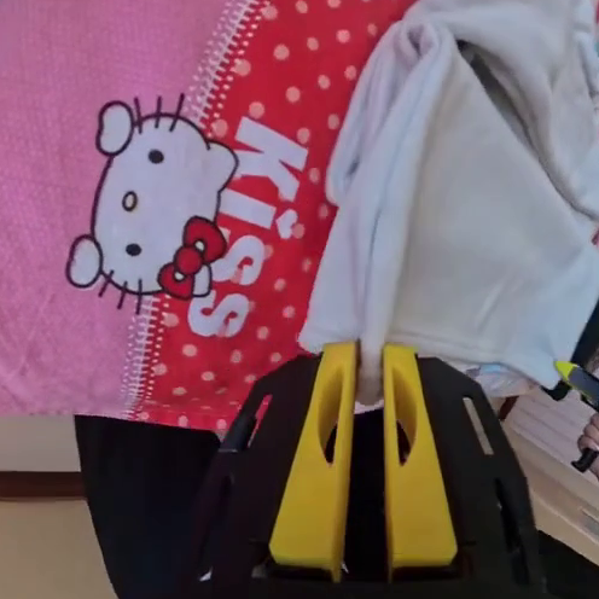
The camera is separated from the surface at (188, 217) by 0.141 m.
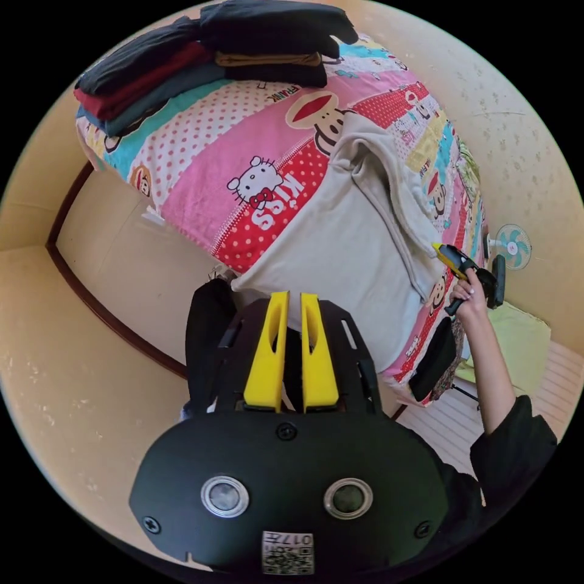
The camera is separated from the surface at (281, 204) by 0.230 m.
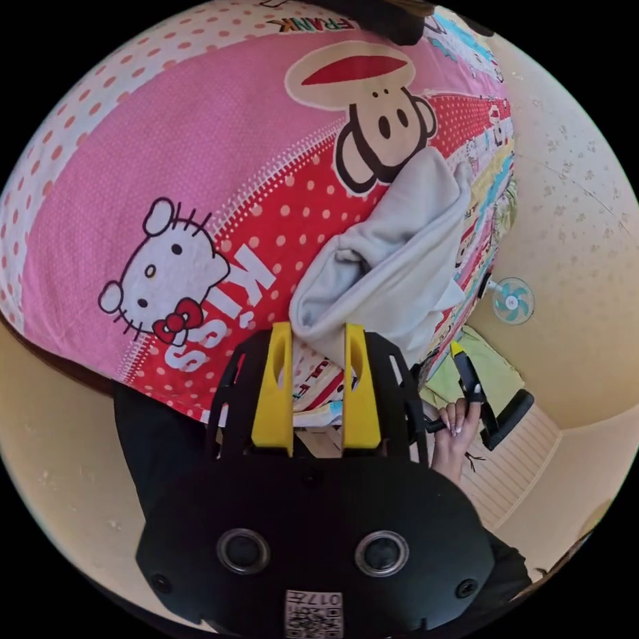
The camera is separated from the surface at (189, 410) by 0.147 m.
